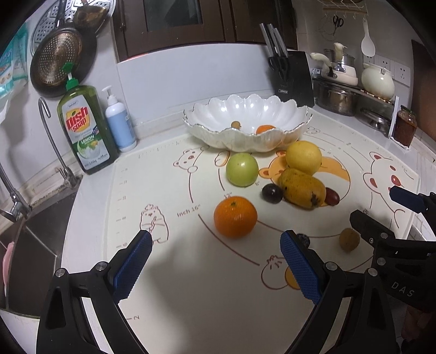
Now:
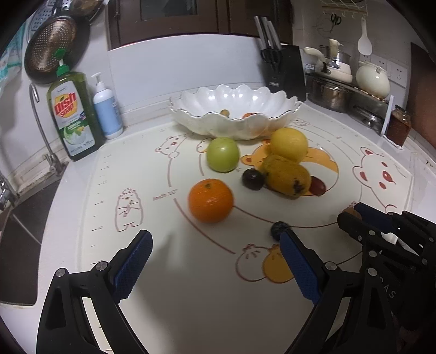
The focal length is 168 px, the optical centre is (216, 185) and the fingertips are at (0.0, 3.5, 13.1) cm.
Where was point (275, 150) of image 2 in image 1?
[291, 163]
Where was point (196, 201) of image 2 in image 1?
[222, 219]
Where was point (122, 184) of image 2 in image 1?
[143, 200]
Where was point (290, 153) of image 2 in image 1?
[305, 166]
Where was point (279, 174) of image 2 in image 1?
[296, 188]
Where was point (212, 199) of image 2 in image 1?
[238, 216]
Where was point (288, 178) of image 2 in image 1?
[305, 192]
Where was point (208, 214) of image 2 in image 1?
[234, 230]
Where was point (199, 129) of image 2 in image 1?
[215, 143]
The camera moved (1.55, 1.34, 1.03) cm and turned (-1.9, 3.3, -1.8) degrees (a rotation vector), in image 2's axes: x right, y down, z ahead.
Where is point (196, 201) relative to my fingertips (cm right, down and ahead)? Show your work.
Same point in image 1: (222, 219)
Lens distortion: too large to triangulate
Estimated depth ≈ 16.0 cm
Right of the camera = (x − centre x) × depth / focal length = (196 − 216) × 16.0 / 168 = -1.9 cm
Down from the camera = (y − centre y) × depth / focal length = (201 − 185) × 16.0 / 168 = 1.5 cm
From the fingertips = (right, down, depth) − fingertips = (-1.9, 1.5, 16.0) − (0.0, 3.5, 13.1) = (-1.9, -2.0, 2.9) cm
If I closed now, would that point be between the fingertips? no
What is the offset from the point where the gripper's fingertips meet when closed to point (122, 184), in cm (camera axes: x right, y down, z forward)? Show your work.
Same point in image 1: (143, 200)
Lens distortion: too large to triangulate
Estimated depth ≈ 23.4 cm
Right of the camera ≈ -14.7 cm
Down from the camera ≈ -0.1 cm
From the fingertips = (right, down, depth) − fingertips = (-14.7, -0.1, 23.4) − (0.0, 3.5, 13.1) = (-14.7, -3.6, 10.3) cm
If I closed now, would that point be between the fingertips? no
